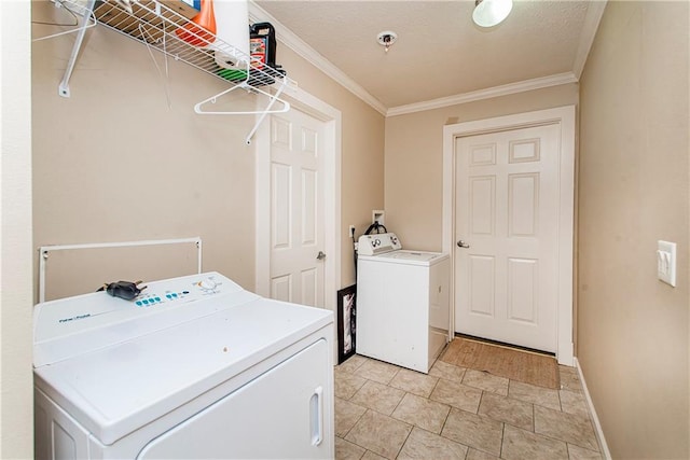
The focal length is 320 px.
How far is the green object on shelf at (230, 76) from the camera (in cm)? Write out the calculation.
Opposite edges: (216, 74), (247, 77)
Physical span ≈ 15.6 cm
Span in pixels = sqrt((247 - 216)^2 + (77 - 74)^2) = 31 px
Distance from the camera = focal length * physical span / span in pixels = 320 * 15.6 / 31 = 161.0 cm
